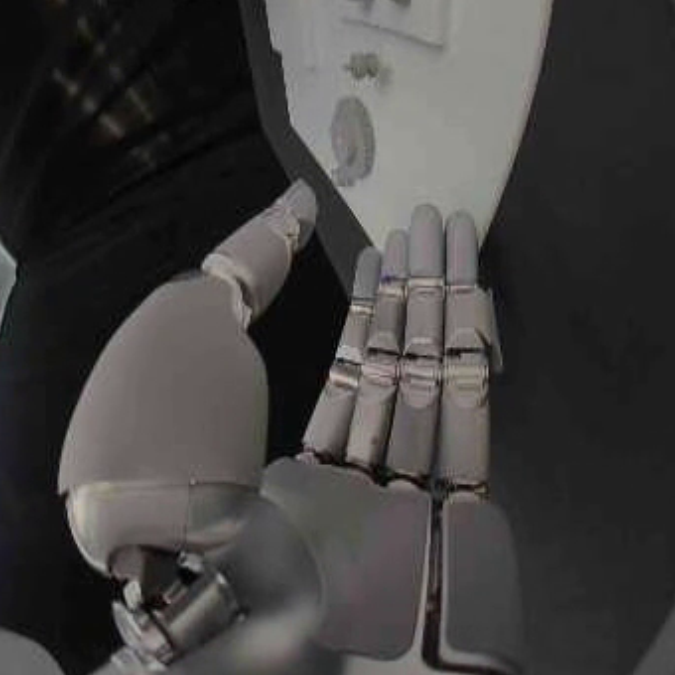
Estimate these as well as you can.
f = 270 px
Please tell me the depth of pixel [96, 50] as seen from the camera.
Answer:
582 mm
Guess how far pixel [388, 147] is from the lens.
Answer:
180 mm
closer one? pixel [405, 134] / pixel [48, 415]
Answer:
pixel [405, 134]
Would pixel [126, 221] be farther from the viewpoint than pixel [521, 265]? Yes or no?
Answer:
yes
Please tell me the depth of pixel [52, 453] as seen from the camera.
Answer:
523 mm
